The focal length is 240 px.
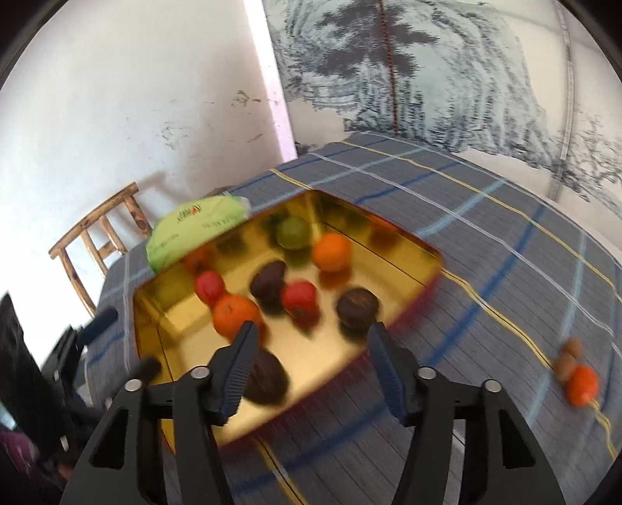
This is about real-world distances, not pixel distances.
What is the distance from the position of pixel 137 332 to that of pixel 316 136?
895 millimetres

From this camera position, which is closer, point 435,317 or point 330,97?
point 435,317

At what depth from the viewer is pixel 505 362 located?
0.136m

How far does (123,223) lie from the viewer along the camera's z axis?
0.701m

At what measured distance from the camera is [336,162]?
0.452 metres

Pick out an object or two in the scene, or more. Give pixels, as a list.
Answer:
- orange fruit (582, 385)

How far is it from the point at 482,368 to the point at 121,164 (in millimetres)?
1043

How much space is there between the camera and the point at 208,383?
0.068 meters

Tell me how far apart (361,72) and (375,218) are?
62.0 centimetres

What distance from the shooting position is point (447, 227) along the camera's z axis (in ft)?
0.869

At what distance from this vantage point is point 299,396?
0.366ft

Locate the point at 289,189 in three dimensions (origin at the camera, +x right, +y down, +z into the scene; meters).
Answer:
(-0.038, -0.124, 0.390)

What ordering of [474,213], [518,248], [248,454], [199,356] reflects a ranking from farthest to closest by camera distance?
[474,213], [518,248], [199,356], [248,454]

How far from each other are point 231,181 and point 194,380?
1016 mm

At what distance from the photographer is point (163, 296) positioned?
21.7cm

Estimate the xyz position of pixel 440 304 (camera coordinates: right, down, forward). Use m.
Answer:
(0.116, 0.038, 0.191)

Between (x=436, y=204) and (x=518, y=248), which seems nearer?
(x=518, y=248)

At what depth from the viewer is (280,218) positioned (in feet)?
0.865
